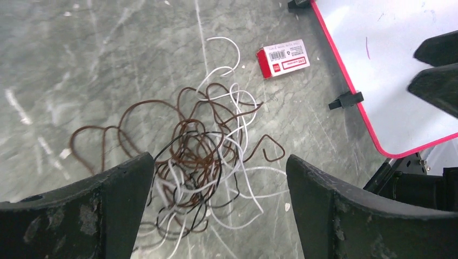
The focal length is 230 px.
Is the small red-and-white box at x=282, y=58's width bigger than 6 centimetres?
no
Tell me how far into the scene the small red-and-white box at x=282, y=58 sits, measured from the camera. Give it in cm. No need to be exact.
about 29 centimetres
